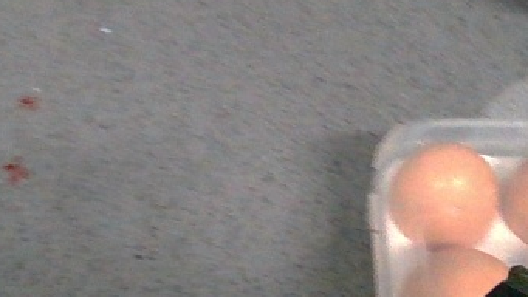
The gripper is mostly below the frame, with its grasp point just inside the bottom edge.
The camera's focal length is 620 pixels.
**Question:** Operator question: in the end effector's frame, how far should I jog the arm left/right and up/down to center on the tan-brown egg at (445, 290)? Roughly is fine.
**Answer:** Right by 8cm; down by 7cm.

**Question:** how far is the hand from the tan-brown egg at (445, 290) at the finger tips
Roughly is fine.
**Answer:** About 14cm.

